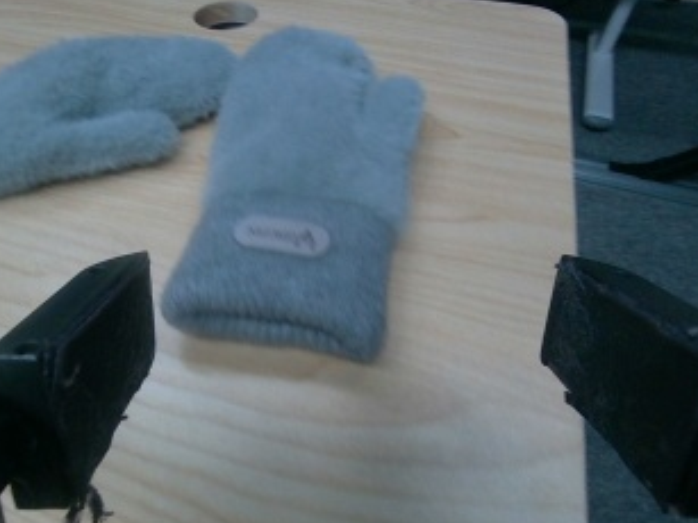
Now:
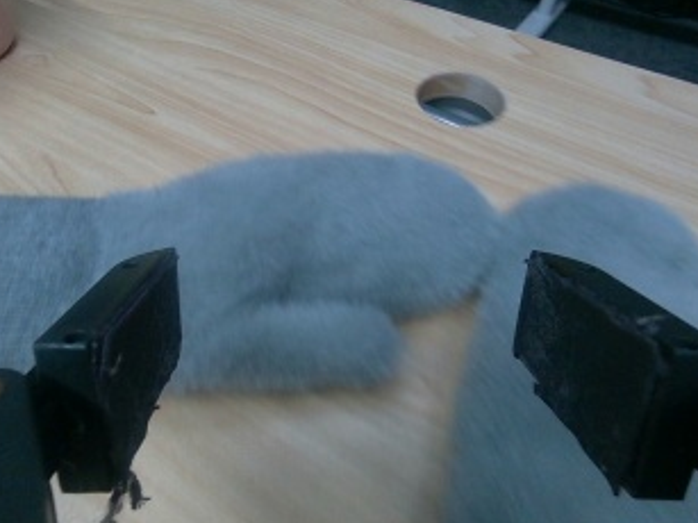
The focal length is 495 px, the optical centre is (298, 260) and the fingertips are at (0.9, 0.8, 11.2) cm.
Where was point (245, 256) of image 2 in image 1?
[55, 90]
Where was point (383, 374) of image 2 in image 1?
[167, 148]
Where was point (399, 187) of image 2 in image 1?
[166, 47]
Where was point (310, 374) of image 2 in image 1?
[113, 152]
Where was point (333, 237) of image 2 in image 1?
[120, 78]
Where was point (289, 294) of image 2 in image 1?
[93, 113]
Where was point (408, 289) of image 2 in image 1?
[176, 99]
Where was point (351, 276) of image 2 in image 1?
[135, 96]
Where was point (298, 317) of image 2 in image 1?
[100, 121]
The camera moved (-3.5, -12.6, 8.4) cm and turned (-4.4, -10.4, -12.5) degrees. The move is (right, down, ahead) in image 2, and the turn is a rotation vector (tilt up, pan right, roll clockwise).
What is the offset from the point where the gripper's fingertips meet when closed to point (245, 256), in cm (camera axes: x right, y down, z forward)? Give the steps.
In image 1: (55, 90)
Lens distortion: small
Without the rotation = (55, 90) rotated by (4.4, 10.4, 12.5) degrees = (196, 20)
Shift in y = 20 - 256 = -236 px
Pixels from centre = 20 - 260 = -240 px
Depth = (focal length * move down - pixels from centre * move ahead) / shift = (495 * (-12.6) - (-240) * 8.4) / (-236) = (-6237 - (-2016)) / (-236) = -4221 / (-236) = 17.9 cm
Right of the camera = (x - centre x) * depth / focal length = (245 - 298) * 17.9 / 495 = -1.9 cm
Down from the camera = (y - centre y) * depth / focal length = (256 - 260) * 17.9 / 495 = -0.1 cm
Offset = (right, down, depth) - fingertips = (-1.9, -0.1, 17.9) - (0.9, 0.8, 11.2) = (-2.8, -0.9, 6.7) cm
Between the fingers? no
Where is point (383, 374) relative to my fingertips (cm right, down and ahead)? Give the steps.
In image 1: (167, 148)
Lens distortion: small
Without the rotation = (167, 148) rotated by (4.4, 10.4, 12.5) degrees = (288, 95)
Shift in y = 95 - 374 = -279 px
Pixels from centre = 95 - 260 = -165 px
Depth = (focal length * move down - pixels from centre * move ahead) / shift = (495 * (-12.6) - (-165) * 8.4) / (-279) = (-6237 - (-1386)) / (-279) = -4851 / (-279) = 17.4 cm
Right of the camera = (x - centre x) * depth / focal length = (383 - 298) * 17.4 / 495 = 3.0 cm
Down from the camera = (y - centre y) * depth / focal length = (374 - 260) * 17.4 / 495 = 4.0 cm
Offset = (right, down, depth) - fingertips = (3.0, 4.0, 17.4) - (0.9, 0.8, 11.2) = (2.1, 3.2, 6.2) cm
Between the fingers? no
